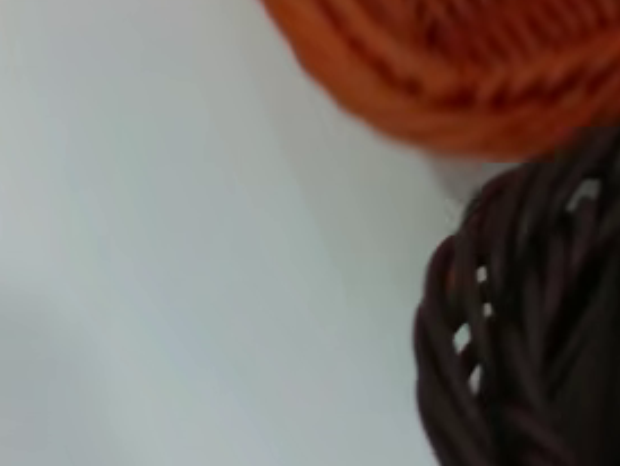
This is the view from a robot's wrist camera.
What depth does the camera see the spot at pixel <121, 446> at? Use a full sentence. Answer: In camera coordinates, the spot at pixel <121, 446> has a depth of 301 mm.
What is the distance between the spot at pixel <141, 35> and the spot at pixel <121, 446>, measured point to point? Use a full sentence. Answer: The distance separating the spot at pixel <141, 35> and the spot at pixel <121, 446> is roughly 96 mm.
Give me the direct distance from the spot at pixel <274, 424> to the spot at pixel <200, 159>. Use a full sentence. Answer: Measured in 3D, the distance from the spot at pixel <274, 424> to the spot at pixel <200, 159> is 63 mm.
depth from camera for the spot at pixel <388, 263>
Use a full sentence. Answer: The distance from the camera to the spot at pixel <388, 263> is 308 mm.
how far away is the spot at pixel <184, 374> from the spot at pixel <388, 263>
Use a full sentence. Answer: Measured point to point, the spot at pixel <388, 263> and the spot at pixel <184, 374> are 52 mm apart.
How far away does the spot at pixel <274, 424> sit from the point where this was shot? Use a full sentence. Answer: The estimated depth of the spot at pixel <274, 424> from the camera is 300 mm.
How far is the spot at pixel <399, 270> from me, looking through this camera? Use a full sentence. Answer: Relative to the camera, the spot at pixel <399, 270> sits at a depth of 308 mm.
